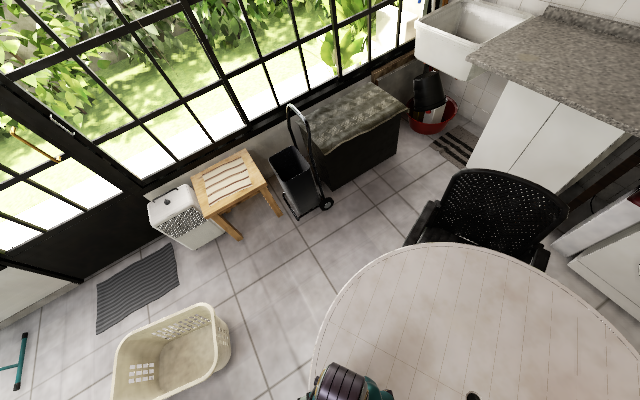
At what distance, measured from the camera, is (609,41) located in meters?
1.16

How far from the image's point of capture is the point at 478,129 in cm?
208.3

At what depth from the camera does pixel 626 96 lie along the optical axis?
3.199 feet

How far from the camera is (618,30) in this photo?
115.6 cm

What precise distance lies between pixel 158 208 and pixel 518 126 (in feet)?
7.37

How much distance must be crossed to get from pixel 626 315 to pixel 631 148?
90.2 centimetres

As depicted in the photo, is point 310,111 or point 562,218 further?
point 310,111

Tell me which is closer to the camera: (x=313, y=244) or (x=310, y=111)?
(x=313, y=244)

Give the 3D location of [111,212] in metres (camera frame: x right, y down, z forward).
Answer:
(-1.448, 0.087, 1.681)

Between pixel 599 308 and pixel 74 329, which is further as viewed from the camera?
pixel 74 329

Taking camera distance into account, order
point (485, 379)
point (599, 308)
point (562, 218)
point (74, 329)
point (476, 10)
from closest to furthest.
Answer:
point (485, 379), point (562, 218), point (599, 308), point (476, 10), point (74, 329)

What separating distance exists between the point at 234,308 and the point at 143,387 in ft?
1.97

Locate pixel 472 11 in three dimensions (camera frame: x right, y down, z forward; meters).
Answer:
(1.036, -1.280, 1.644)

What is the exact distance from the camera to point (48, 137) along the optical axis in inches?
48.53

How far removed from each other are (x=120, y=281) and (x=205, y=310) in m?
0.97

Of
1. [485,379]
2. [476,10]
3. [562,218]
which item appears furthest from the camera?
[476,10]

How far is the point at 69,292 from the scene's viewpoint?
191.9cm

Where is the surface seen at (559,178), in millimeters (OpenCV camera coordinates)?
(1312, -118, 1327)

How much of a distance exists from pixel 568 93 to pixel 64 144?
95.34 inches

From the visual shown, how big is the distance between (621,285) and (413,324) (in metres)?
1.27

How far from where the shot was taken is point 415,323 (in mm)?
778

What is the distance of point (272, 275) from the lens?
1.71 metres

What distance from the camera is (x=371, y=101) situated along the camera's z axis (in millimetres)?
1763
